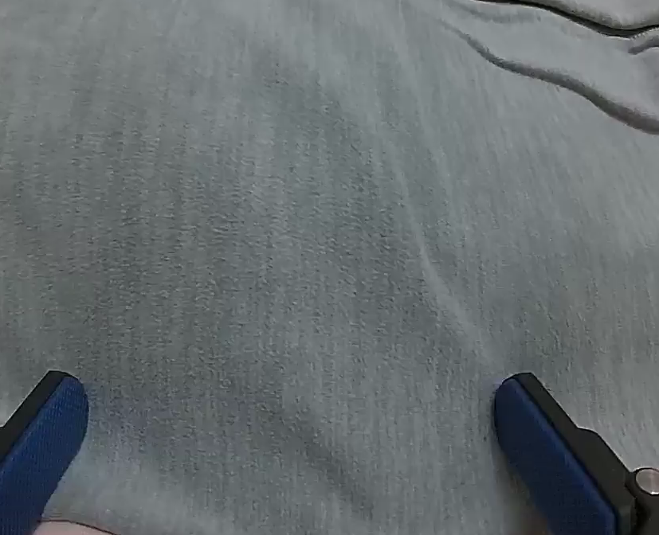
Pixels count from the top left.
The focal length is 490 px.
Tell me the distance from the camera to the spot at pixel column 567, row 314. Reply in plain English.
Maybe 10.2 centimeters.

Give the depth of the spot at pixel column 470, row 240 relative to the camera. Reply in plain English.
I'd say 10.6 centimeters.

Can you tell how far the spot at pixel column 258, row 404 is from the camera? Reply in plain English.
9.2 centimeters from the camera.

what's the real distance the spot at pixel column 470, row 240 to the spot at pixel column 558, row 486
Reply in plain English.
I'd say 5.6 centimeters.

